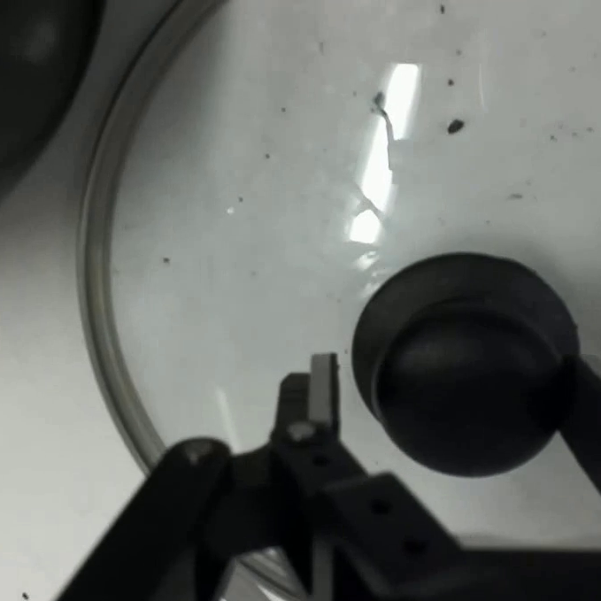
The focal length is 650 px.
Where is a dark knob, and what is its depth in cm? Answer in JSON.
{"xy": [466, 433], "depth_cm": 15.6}
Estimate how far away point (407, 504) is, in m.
0.10
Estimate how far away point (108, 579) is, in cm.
8.6
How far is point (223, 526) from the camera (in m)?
0.11
